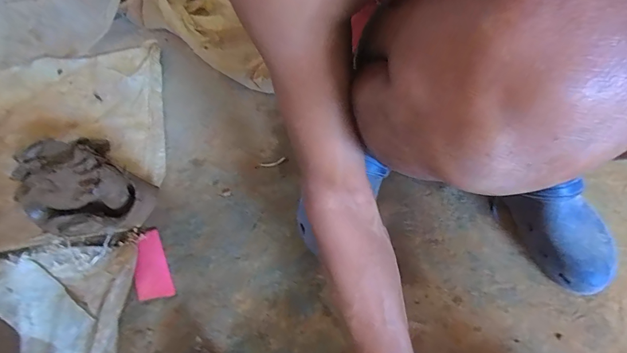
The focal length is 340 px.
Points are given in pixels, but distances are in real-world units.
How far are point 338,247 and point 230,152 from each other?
0.344m

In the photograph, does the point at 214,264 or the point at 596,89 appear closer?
the point at 596,89

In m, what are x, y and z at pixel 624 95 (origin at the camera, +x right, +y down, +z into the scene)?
(0.114, -0.030, 0.125)

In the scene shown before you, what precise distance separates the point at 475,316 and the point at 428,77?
412 mm

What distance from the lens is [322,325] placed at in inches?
17.95

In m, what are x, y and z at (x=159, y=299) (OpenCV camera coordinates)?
(-0.215, 0.171, 0.475)

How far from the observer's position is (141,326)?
1.489 feet

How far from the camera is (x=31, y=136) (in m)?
0.637

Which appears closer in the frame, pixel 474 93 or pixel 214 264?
pixel 474 93

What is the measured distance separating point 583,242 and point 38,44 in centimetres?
109.4

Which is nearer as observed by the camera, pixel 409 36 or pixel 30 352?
pixel 409 36

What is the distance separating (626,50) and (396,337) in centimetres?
30.0

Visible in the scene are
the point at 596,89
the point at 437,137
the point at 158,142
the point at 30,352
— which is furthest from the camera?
the point at 158,142

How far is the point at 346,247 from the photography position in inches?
13.69

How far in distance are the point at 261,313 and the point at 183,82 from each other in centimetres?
49.2

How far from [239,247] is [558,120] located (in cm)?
45.9

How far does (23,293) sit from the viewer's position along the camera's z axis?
47.8 centimetres

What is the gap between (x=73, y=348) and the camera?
424 mm

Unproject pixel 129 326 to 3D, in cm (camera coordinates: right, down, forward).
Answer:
(-24.5, 20.0, 45.4)

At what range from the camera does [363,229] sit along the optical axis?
0.359 meters

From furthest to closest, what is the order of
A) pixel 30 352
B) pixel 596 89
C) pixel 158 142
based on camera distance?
pixel 158 142
pixel 30 352
pixel 596 89

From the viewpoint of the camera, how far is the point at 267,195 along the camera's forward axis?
1.865ft

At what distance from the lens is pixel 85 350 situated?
426 mm
